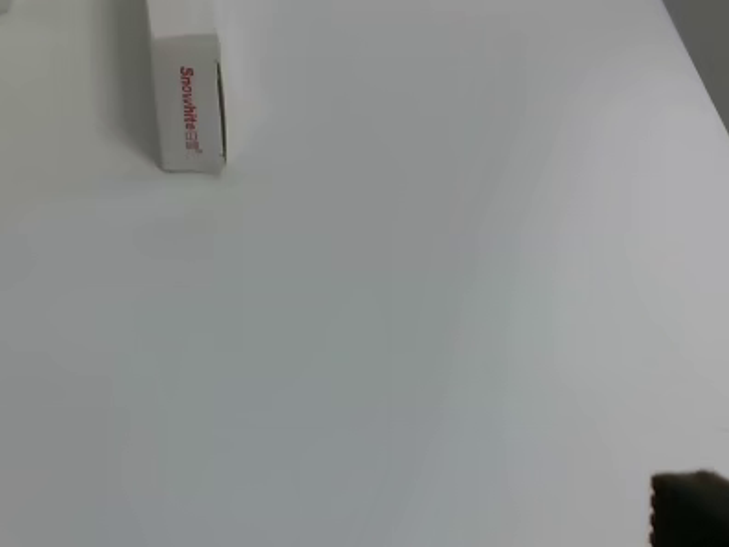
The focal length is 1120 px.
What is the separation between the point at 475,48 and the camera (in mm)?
587

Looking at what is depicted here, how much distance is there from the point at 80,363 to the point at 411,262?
0.479ft

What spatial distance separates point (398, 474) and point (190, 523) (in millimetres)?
79

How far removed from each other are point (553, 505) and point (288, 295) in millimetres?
141

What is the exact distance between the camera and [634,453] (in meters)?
0.429

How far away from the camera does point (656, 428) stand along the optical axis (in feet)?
1.434

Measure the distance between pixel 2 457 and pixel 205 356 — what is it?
0.087 meters

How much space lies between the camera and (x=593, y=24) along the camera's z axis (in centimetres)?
60.4

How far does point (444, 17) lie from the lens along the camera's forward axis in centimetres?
60.3

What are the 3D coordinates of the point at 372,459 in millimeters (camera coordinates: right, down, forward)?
(3, 71, 423)

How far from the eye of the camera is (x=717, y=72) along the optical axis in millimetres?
877

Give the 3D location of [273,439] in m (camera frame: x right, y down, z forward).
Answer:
(-0.035, 0.064, 0.428)

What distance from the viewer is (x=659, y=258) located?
1.616 ft

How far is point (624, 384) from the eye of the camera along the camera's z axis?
0.451 m

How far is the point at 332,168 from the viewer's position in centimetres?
52.3

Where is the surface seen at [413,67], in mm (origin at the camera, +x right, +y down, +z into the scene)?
(25, -104, 575)

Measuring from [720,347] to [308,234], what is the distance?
0.179 meters

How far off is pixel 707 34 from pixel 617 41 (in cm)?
28.1
